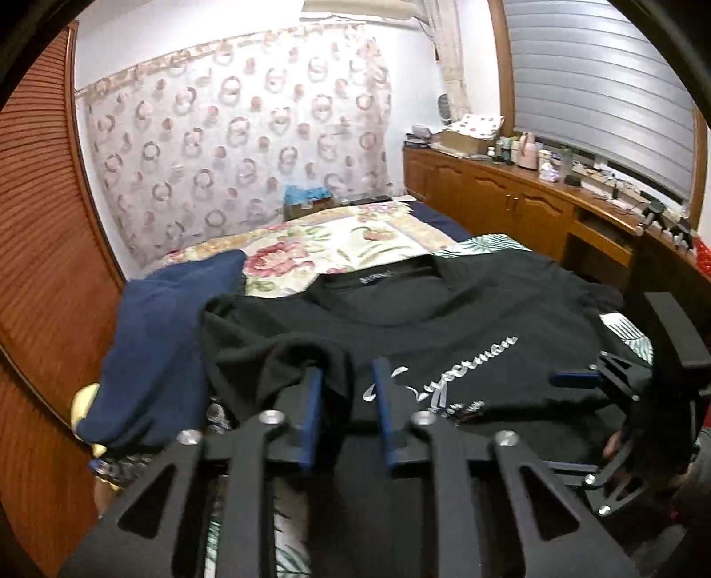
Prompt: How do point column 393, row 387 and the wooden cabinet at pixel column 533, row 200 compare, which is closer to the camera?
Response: point column 393, row 387

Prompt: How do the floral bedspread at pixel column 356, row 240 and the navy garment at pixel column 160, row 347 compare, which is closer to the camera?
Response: navy garment

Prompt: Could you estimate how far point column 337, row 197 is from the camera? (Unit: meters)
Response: 2.071

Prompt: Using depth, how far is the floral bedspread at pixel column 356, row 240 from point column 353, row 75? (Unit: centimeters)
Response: 147.3

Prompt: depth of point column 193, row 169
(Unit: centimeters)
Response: 155.3

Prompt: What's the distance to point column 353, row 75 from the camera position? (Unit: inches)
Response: 61.0

